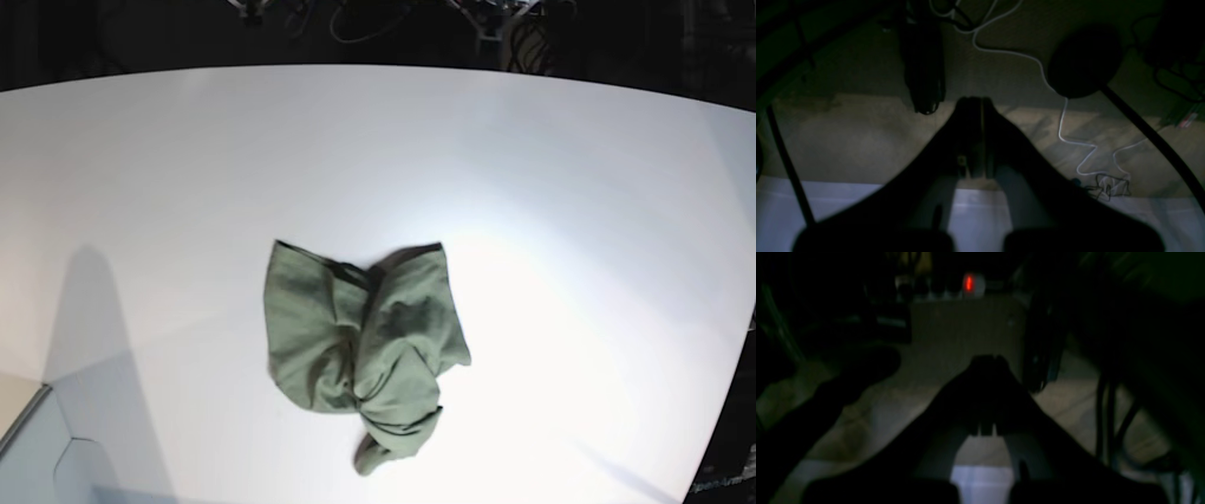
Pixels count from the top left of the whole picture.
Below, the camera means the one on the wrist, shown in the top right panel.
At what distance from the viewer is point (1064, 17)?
523 millimetres

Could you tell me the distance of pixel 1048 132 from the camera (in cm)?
81.1

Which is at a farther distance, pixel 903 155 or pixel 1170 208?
pixel 1170 208

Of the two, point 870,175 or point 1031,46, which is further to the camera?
point 870,175

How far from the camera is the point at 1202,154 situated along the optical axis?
95.6cm

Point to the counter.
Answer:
(833, 195)

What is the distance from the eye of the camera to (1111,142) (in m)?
0.87

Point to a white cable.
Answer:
[1061, 122]

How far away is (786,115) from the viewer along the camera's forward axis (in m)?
0.70

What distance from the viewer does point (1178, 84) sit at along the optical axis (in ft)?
2.23

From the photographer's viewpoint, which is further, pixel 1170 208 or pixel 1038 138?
pixel 1170 208

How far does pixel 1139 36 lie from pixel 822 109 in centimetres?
107.0

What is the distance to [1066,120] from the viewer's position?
773mm

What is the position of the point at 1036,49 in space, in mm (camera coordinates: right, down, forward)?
(168, -230, 578)

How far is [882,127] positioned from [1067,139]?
77.8 centimetres

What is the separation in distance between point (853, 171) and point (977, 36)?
33.83 inches

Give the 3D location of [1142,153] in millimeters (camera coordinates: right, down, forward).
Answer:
(787, 129, 928)

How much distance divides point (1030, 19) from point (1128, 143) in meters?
0.75

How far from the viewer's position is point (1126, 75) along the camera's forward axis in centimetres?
64.7
